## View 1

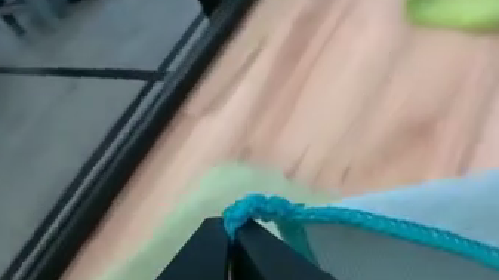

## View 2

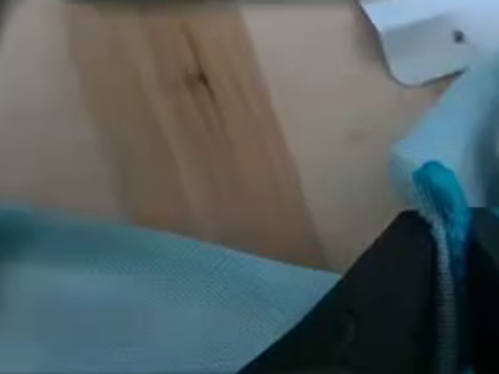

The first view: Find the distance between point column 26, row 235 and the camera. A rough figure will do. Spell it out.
one hundred eighty-three centimetres

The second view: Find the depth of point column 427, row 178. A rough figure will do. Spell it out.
thirteen centimetres

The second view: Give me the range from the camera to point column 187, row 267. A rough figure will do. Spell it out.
fourteen centimetres

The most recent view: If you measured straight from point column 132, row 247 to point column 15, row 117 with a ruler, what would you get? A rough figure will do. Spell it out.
four centimetres

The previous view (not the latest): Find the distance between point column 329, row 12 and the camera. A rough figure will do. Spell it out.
forty-three centimetres

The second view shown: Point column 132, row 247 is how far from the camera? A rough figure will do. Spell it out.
fifteen centimetres

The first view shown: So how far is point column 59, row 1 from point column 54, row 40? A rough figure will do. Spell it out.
thirty-five centimetres

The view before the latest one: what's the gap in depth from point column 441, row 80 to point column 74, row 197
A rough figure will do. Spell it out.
six centimetres

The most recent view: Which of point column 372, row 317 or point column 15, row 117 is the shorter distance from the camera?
point column 372, row 317

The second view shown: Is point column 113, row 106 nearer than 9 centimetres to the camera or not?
no

